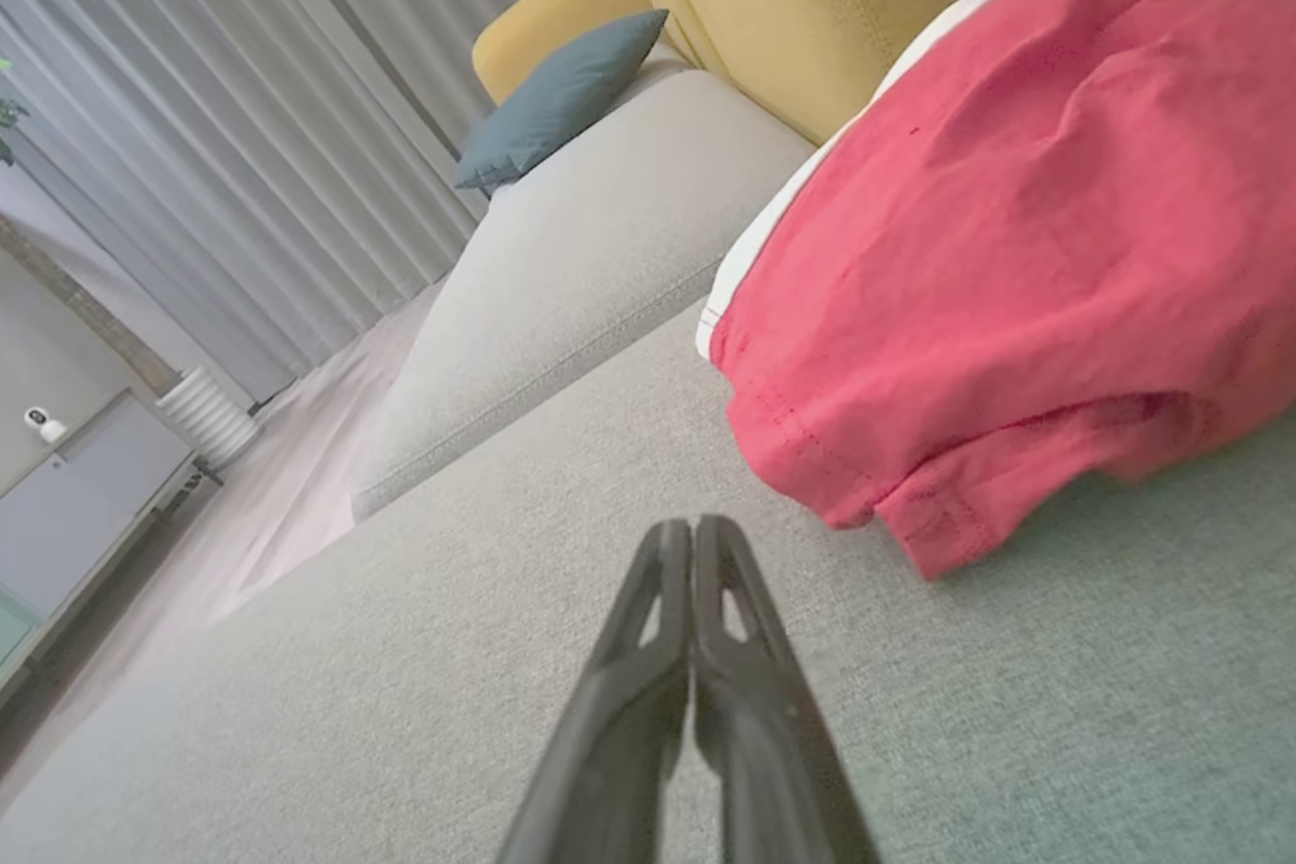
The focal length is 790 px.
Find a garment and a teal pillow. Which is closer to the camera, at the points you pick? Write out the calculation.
Garment: at (1165, 189), depth: about 17.0 cm
Teal pillow: at (579, 77), depth: about 165.5 cm
Compare the depths: 17.0 < 165.5
Closer to the camera: garment
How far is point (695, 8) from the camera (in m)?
1.406
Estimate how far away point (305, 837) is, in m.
0.278
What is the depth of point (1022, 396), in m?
0.172
